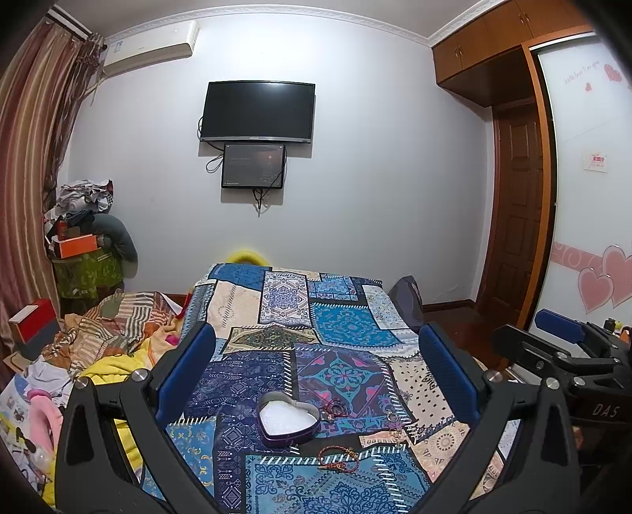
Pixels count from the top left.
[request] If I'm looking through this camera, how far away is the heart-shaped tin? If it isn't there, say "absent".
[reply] approx. 0.31 m
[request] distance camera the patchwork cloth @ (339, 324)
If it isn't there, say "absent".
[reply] approx. 0.78 m
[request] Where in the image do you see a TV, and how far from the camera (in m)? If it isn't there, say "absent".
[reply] (259, 110), 1.32 m
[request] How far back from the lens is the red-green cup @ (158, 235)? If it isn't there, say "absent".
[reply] absent
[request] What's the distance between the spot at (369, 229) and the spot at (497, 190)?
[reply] approx. 1.34 m
